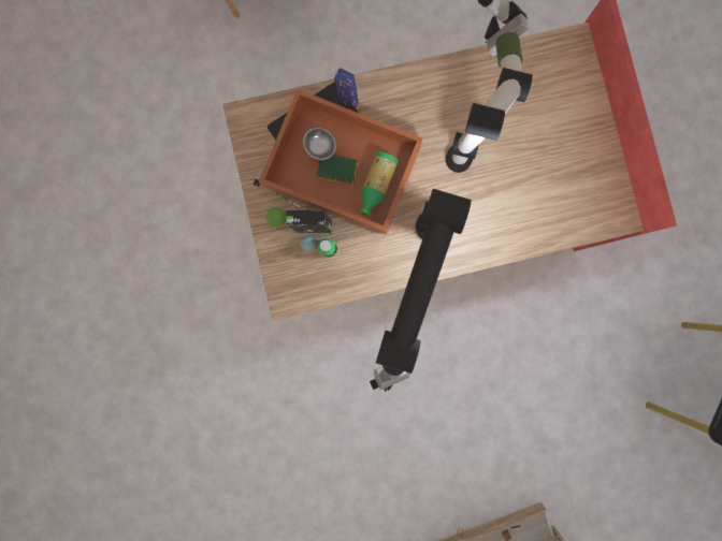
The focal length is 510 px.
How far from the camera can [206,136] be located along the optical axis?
7.390ft

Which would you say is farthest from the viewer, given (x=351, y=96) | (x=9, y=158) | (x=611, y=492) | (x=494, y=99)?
(x=9, y=158)

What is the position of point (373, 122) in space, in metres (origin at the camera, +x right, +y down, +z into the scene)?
(0.038, -0.438, 1.513)

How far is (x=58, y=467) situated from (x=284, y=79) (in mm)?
1871

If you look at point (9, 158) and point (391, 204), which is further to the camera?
point (9, 158)

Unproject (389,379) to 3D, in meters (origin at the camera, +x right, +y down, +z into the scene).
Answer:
(0.067, 0.251, 1.172)

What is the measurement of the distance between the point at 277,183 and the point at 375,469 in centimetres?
126.9

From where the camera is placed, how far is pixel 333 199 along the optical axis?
62.21 inches

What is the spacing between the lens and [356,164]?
1.55m

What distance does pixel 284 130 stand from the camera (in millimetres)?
1526

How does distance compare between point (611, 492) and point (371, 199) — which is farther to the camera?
point (611, 492)

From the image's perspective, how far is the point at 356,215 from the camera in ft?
4.92

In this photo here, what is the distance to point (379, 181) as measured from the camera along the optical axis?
1.51 metres

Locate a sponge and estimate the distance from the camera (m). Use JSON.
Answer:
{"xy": [337, 170], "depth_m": 1.547}

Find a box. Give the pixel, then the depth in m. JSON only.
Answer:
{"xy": [346, 89], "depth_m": 1.439}

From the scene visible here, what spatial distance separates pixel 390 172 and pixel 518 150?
0.41 m

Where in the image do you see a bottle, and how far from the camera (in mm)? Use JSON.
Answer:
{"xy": [377, 180], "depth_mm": 1506}

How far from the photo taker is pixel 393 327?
1064 mm

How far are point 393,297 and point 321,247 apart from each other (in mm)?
766

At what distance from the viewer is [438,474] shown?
2.12 m
